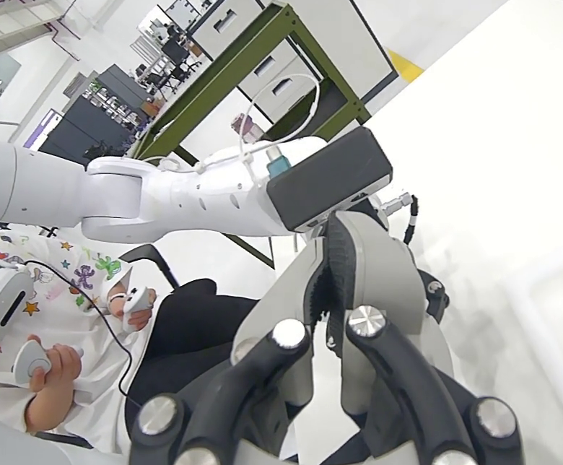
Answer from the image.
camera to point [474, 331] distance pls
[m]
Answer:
0.296
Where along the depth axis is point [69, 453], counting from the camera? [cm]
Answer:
38.5
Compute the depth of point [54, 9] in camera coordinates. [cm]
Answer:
599.0
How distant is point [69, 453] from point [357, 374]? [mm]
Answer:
435
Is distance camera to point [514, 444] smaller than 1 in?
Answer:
No
